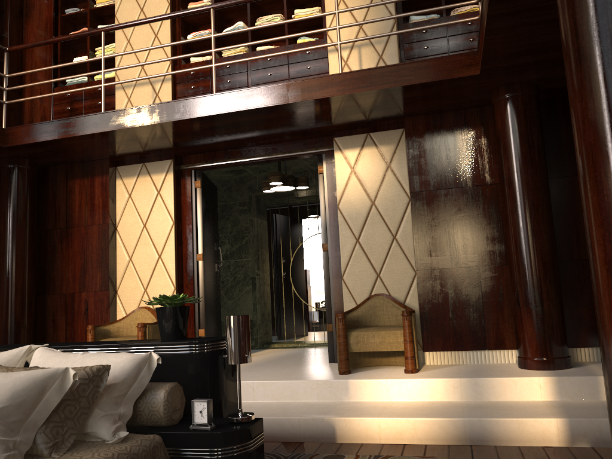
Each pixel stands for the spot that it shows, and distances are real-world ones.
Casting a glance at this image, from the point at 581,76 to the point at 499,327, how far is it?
264cm

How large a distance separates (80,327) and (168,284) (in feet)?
3.00

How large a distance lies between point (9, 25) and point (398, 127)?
13.4ft

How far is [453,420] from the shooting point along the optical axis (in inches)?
111

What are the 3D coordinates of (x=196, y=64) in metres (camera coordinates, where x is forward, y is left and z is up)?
(4.96, 1.03, 1.55)

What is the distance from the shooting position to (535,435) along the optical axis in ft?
8.91

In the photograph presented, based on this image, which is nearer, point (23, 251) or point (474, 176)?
point (474, 176)

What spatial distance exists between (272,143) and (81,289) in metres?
2.18

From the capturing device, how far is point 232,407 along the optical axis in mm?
2263

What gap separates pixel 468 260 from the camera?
3.96 meters

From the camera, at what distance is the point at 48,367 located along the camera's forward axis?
2.00 meters

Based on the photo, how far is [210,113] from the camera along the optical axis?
395 centimetres

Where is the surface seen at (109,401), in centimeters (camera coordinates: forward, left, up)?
(185, 69, -60)

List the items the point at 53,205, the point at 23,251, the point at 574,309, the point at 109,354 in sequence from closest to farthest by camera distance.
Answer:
1. the point at 109,354
2. the point at 574,309
3. the point at 23,251
4. the point at 53,205

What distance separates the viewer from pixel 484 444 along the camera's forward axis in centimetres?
277

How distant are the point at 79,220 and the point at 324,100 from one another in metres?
2.64

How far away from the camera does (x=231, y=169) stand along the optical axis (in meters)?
5.93

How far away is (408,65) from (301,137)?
4.18 feet

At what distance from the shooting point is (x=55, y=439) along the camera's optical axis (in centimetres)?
163

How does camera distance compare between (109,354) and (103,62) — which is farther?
(103,62)

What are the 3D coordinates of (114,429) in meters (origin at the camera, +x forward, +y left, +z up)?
(1.77, 0.64, -0.67)

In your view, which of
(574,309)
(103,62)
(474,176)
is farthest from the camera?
(103,62)

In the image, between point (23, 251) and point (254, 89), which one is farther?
point (23, 251)
